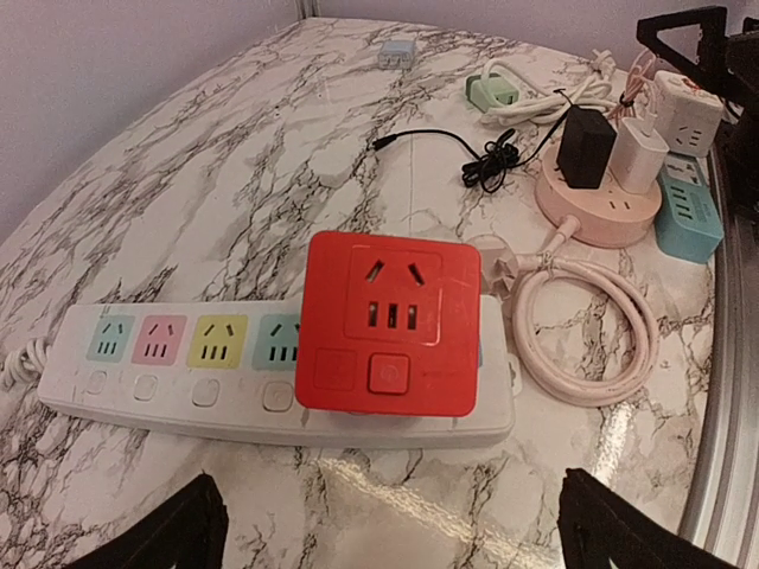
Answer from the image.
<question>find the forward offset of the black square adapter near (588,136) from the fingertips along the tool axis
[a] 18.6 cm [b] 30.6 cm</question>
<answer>a</answer>
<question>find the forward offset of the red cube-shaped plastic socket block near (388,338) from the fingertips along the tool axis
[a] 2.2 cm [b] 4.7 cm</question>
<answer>b</answer>
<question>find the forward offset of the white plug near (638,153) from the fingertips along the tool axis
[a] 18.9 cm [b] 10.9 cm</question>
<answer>a</answer>
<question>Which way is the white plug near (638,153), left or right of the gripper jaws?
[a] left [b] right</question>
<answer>b</answer>
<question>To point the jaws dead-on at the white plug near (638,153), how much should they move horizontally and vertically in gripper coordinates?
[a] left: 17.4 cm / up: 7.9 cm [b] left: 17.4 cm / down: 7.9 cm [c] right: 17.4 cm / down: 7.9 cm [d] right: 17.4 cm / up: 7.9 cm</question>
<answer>d</answer>
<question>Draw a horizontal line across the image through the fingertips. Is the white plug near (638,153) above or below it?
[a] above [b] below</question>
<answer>a</answer>
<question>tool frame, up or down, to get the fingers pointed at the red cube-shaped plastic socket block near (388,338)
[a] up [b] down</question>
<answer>a</answer>
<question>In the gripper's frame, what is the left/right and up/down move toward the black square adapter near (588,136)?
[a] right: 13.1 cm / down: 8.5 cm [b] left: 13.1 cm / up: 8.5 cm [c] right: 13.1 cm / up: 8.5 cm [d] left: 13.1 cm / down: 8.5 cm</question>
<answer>c</answer>
